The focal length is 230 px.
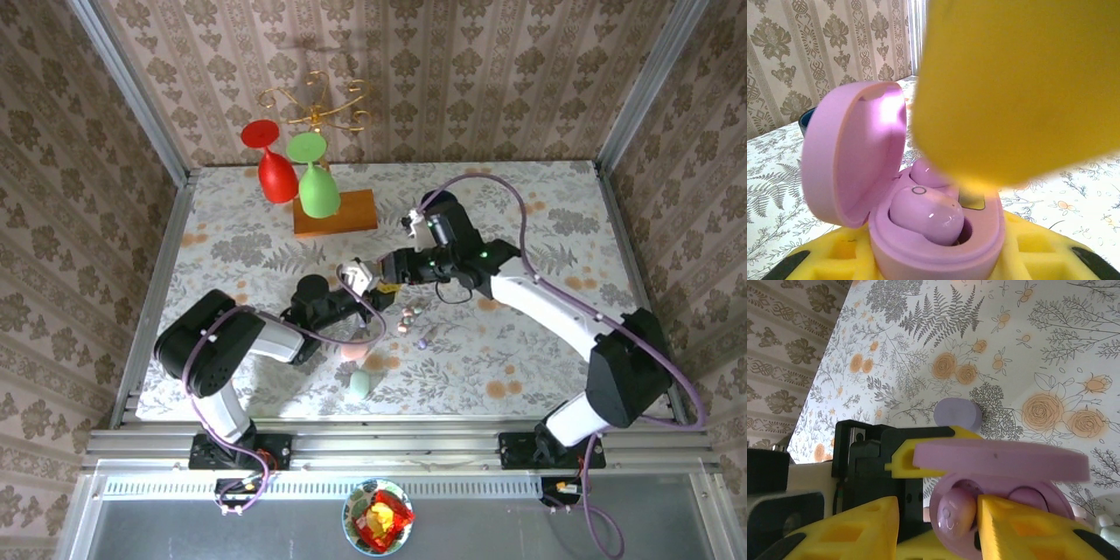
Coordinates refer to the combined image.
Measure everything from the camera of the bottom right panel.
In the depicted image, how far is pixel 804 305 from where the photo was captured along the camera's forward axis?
544mm

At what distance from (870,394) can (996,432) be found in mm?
246

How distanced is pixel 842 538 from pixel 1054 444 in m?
0.215

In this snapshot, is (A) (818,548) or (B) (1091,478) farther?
(B) (1091,478)

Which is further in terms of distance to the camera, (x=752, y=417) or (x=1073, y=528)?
(x=752, y=417)

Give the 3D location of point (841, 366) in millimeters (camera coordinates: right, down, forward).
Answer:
(-200, -115, 484)

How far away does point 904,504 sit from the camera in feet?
0.461

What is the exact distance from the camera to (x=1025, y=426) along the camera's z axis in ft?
0.805

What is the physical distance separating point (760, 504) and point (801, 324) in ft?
2.025

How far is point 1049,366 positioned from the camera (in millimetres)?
242

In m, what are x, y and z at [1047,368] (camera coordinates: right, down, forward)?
(0.121, -0.054, 0.242)

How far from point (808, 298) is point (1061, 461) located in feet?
2.177

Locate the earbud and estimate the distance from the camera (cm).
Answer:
(951, 516), 9.2 cm

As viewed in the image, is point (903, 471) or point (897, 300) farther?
point (897, 300)

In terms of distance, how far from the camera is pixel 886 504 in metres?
0.081

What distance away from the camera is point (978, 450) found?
0.070 m

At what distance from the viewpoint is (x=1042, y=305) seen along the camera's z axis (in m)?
0.257

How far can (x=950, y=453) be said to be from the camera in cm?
7.3
